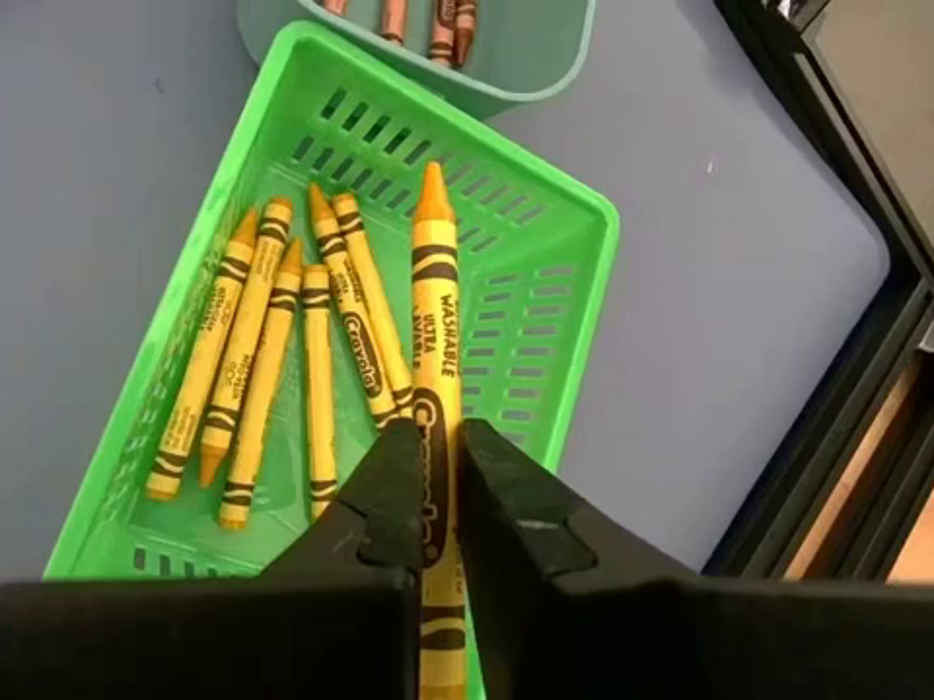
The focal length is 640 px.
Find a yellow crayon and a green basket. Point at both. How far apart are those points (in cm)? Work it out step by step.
Yellow crayon: at (236, 263), depth ≈ 19.1 cm
Green basket: at (343, 127), depth ≈ 18.3 cm
Gap across the image ≈ 5.0 cm
Depth gap = 19.1 - 18.3 = 0.8 cm
Total distance = sqrt(gap across the image^2 + depth gap^2) = sqrt(5.0^2 + 0.8^2) = 5.1 cm
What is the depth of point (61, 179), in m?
0.183
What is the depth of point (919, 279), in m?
0.325
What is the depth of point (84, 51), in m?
0.188
